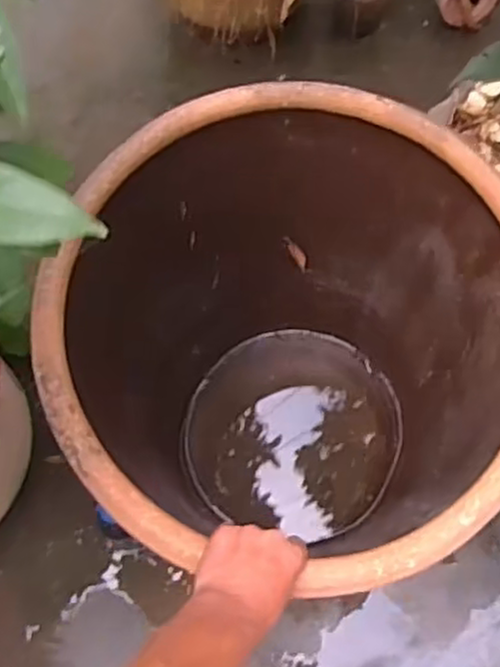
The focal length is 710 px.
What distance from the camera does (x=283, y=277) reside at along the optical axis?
3.589 ft

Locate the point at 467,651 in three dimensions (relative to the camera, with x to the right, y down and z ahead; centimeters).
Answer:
(34.9, 50.9, 111.7)

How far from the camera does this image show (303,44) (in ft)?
5.430

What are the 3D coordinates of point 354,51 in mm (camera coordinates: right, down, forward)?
(246, -655, 1658)

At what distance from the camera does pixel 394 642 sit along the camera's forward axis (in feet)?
3.724

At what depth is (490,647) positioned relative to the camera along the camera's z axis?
43.81 inches

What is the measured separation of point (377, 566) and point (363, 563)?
12 millimetres

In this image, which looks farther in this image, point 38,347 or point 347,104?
point 347,104

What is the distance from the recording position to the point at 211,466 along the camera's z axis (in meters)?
1.935

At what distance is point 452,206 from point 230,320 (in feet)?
1.447

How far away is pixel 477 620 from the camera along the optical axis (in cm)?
112.6

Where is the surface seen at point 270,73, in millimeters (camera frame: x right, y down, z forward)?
(52, -618, 1708)

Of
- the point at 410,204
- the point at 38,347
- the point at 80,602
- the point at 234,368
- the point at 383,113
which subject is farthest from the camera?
the point at 234,368

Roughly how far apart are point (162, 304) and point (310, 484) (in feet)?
4.827

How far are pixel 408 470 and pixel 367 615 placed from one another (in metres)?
0.262

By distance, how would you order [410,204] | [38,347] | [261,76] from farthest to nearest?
[261,76] > [410,204] > [38,347]

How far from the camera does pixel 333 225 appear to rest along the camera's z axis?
3.224 ft

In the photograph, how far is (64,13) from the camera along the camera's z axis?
1558 millimetres

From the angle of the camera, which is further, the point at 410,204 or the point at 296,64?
the point at 296,64

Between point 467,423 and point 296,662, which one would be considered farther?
point 296,662

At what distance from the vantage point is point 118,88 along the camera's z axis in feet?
5.608

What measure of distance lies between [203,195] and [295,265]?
7.36 inches

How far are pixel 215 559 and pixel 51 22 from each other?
4.363ft
